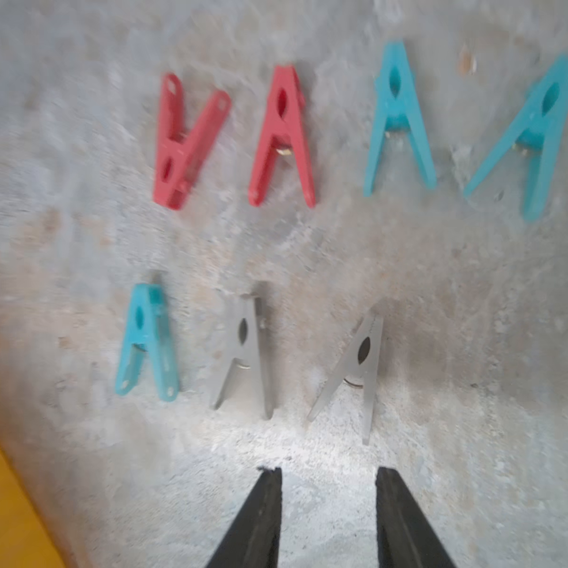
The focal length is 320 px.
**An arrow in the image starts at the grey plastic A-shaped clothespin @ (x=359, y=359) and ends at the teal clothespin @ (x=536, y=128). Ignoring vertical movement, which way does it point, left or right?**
Right

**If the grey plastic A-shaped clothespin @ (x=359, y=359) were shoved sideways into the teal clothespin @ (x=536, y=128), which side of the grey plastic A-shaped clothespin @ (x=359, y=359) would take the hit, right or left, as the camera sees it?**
Right

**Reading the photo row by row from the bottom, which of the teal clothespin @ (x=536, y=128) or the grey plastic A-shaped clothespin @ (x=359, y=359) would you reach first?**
The grey plastic A-shaped clothespin

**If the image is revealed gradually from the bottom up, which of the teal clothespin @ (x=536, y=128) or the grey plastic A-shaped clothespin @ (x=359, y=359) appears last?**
The teal clothespin

